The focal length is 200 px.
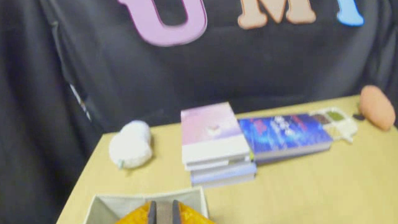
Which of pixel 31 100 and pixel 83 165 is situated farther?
pixel 83 165

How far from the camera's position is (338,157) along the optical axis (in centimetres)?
46.5

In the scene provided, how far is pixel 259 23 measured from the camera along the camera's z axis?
65.5cm

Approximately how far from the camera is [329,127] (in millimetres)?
579

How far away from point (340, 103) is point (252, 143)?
546mm

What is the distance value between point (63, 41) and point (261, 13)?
79.1cm

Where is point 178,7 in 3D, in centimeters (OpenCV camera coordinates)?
(-5.6, -43.0, 63.5)

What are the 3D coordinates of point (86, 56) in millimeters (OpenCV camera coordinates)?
(-453, -275, 723)

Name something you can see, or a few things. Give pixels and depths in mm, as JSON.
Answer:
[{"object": "wooden table", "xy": [326, 207], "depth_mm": 343}, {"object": "white plush toy", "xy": [131, 144], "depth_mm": 545}, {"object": "blue book", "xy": [285, 135], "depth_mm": 523}, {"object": "fabric storage box", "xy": [115, 204], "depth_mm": 293}]

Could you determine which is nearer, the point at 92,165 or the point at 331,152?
the point at 331,152

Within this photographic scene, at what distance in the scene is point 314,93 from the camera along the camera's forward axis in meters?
0.81

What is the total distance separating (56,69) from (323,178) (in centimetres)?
101.9

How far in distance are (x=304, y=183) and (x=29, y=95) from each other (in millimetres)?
913

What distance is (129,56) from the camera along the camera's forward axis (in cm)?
74.5

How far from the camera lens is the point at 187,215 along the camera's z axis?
11.5 cm

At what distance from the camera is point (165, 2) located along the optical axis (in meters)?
0.62

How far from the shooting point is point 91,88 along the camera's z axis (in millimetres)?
798

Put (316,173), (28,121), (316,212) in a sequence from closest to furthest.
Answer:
(316,212) → (316,173) → (28,121)
